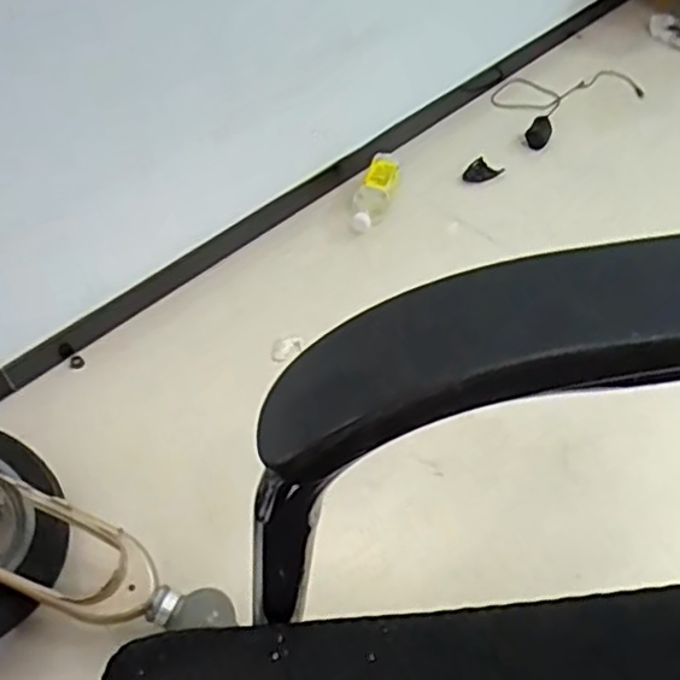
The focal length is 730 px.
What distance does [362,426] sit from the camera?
22.4 centimetres

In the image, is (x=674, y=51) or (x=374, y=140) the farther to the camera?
(x=674, y=51)

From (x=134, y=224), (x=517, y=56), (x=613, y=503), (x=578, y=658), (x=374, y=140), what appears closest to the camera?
(x=578, y=658)

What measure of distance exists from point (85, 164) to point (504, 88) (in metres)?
0.901

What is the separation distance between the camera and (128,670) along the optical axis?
355mm

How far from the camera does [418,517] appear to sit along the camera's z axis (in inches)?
35.04

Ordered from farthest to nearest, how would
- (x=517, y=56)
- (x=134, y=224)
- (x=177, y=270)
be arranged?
1. (x=517, y=56)
2. (x=177, y=270)
3. (x=134, y=224)

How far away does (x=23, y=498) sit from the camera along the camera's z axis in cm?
81.3

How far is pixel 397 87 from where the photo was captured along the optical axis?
1.248m

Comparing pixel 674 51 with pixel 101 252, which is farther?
pixel 674 51

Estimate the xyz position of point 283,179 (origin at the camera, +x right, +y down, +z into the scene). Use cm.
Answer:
(-9.3, -26.6, 120.4)

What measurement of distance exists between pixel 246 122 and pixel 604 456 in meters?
0.658

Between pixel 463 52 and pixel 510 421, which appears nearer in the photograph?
pixel 510 421

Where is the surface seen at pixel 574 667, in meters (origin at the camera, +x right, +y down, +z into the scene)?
(0.110, 0.153, 0.341)

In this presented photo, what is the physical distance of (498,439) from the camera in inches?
36.91

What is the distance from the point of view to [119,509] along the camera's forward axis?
91.4 centimetres

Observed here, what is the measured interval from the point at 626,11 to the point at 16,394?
4.886ft

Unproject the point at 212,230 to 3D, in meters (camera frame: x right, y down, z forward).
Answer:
(-0.203, -0.174, 1.161)

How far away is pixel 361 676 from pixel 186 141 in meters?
0.763

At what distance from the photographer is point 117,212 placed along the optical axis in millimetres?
978

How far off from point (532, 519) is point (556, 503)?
1.41 inches

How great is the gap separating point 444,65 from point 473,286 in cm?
118.2

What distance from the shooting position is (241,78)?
0.940m
